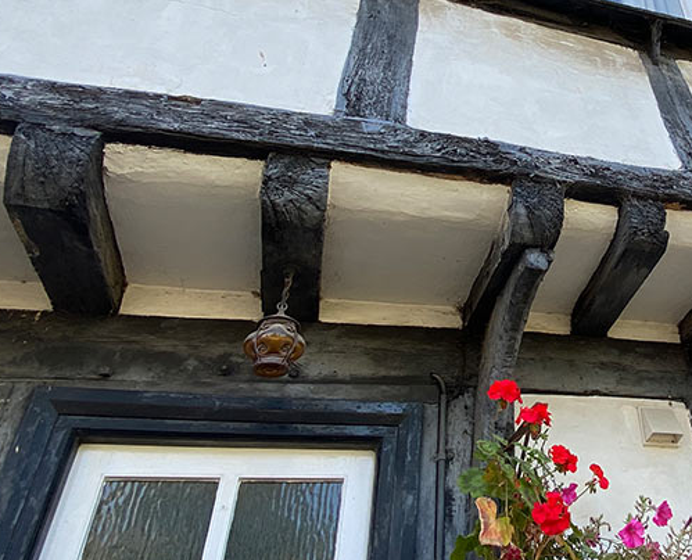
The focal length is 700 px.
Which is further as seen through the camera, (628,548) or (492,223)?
(492,223)

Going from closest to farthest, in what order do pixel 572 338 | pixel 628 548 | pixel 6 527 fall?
1. pixel 628 548
2. pixel 6 527
3. pixel 572 338

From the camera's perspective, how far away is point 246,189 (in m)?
2.50

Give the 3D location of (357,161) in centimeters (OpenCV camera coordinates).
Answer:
(5, -43, 248)

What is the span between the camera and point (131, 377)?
2751 mm

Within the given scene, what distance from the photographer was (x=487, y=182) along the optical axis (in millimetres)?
2512

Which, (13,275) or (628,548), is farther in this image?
(13,275)

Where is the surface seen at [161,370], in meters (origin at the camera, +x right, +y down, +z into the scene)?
(-0.62, 0.31, 2.76)

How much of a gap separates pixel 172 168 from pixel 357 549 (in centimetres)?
144

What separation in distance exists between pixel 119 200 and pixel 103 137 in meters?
0.24

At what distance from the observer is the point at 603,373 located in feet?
9.43

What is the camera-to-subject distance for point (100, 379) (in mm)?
2750

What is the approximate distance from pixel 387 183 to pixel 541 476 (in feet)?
3.69

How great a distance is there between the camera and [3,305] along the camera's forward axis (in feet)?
9.36

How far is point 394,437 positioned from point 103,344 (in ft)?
3.62

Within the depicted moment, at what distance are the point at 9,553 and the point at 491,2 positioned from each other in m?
2.75

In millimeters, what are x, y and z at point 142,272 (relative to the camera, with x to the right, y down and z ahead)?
(-727, -49, 2845)

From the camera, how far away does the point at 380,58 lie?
2829 millimetres

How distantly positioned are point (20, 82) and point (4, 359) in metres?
0.96

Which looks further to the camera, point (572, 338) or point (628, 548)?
point (572, 338)

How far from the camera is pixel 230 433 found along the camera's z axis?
2.68 m

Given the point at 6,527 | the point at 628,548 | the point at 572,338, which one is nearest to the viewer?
the point at 628,548

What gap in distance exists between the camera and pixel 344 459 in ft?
8.93
